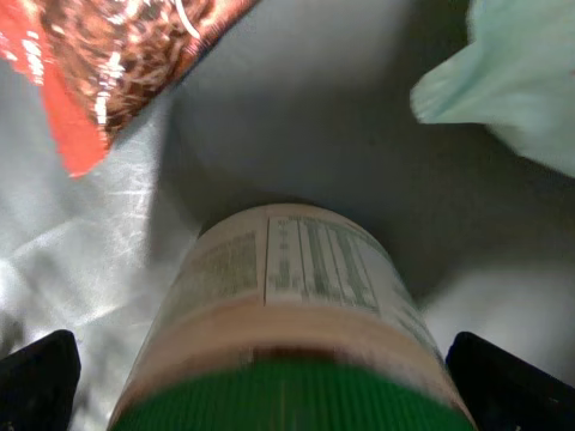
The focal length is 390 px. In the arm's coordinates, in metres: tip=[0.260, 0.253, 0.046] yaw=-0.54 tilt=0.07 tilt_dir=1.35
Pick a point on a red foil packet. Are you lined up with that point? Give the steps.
Red foil packet: pixel (113, 72)
Going straight down, the gripper lands at: (258, 288)
Gap right in the picture: about -0.031 m
Gap up in the picture: about 0.064 m
Picture right, in the arm's axes = (cos(yaw), sin(yaw)) = (cos(-0.54), sin(-0.54)) = (0.858, -0.514)
Picture up, in the arm's axes = (-sin(yaw), cos(yaw)) = (0.514, 0.858)
Move = gap right * picture right + gap up * picture up = -0.031 * (0.858, -0.514) + 0.064 * (0.514, 0.858) = (0.006, 0.071) m
Target = tip + move = (0.260, 0.253) + (0.006, 0.071) = (0.266, 0.324) m
Length of the move = sqrt(0.006^2 + 0.071^2) = 0.071 m
Lined up (within 0.02 m)? 0.071 >= 0.02, so no
